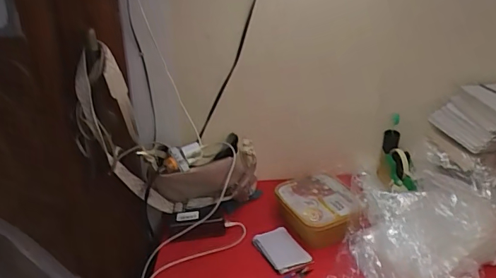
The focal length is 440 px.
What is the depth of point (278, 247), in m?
0.968
